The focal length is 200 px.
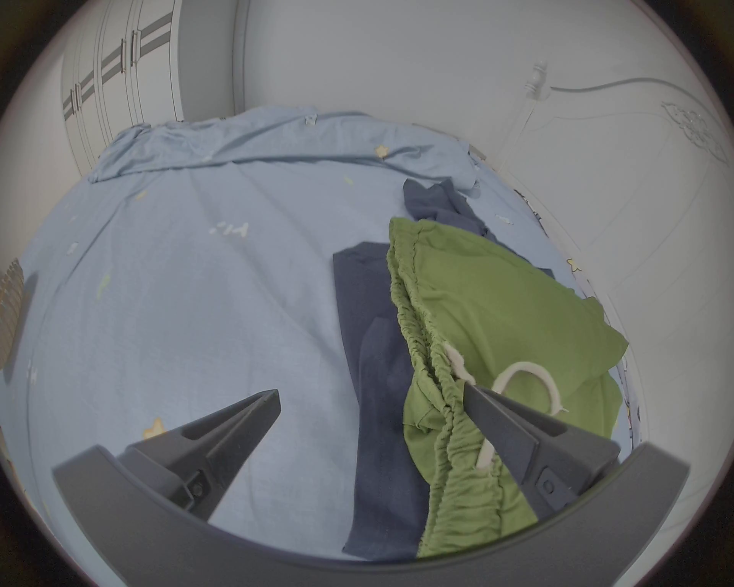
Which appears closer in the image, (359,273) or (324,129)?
(359,273)

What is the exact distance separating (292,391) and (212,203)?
0.30 metres

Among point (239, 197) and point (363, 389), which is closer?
point (363, 389)

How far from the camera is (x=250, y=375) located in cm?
13.6

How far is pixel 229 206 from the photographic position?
241 millimetres

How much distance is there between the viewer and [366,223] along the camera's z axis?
26.7 cm

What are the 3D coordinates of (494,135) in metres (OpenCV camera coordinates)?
(0.628, -0.769, 0.691)

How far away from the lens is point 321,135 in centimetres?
35.8

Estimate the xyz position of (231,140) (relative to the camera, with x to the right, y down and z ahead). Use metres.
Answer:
(-0.294, -0.336, 0.311)

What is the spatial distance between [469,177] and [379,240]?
354 mm

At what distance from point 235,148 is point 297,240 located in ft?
1.09

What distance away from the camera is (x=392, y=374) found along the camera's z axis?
0.15 meters

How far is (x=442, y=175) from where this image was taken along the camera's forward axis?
15.33 inches

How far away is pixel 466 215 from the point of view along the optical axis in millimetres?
294

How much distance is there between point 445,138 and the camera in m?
0.47

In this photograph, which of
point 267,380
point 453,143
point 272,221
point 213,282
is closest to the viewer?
point 267,380

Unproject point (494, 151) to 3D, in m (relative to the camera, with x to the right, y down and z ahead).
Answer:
(0.601, -0.665, 0.699)

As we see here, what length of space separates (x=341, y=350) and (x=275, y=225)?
0.18m

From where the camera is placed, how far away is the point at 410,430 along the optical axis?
0.394ft

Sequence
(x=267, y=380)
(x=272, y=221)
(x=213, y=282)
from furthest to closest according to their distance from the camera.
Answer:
1. (x=272, y=221)
2. (x=213, y=282)
3. (x=267, y=380)

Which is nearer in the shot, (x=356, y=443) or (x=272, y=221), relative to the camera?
(x=356, y=443)

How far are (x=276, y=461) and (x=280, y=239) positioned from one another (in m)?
0.22

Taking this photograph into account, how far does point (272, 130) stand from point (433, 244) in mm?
447
